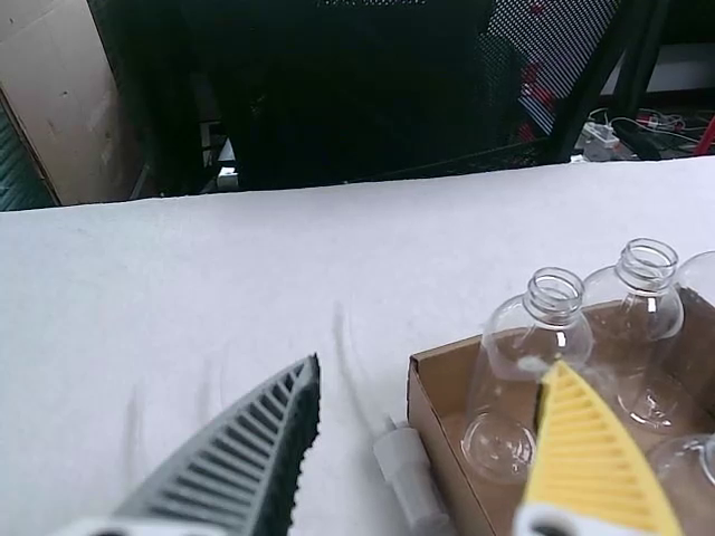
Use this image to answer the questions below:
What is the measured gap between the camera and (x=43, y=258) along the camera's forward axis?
42.2 centimetres

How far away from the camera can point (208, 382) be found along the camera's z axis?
31.5 centimetres

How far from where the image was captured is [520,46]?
0.580m

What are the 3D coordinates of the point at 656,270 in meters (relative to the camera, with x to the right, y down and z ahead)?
(0.120, 0.001, 0.204)

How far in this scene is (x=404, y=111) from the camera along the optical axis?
0.629m

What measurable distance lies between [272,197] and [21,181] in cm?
92.1

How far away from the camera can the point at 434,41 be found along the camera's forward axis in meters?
0.556

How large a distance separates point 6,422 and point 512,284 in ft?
1.104

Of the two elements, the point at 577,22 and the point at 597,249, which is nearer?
the point at 597,249

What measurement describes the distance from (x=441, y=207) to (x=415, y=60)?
224 mm

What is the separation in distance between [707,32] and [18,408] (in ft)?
8.320

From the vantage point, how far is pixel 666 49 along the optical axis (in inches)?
80.94

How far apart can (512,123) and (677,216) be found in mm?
307

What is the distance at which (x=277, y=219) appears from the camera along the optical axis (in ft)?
1.461

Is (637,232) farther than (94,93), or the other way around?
(94,93)

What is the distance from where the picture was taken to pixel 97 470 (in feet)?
0.903

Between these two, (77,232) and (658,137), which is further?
(658,137)

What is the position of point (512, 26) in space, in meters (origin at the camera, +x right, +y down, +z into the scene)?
(0.168, -0.267, 0.556)

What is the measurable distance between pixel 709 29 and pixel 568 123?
185.3cm

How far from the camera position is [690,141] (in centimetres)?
181.1

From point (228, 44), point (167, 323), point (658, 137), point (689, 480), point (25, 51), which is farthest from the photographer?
point (658, 137)

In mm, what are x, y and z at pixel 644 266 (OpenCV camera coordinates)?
(117, -1, 207)

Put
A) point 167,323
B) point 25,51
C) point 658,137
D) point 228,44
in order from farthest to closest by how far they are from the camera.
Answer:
point 658,137 → point 25,51 → point 228,44 → point 167,323
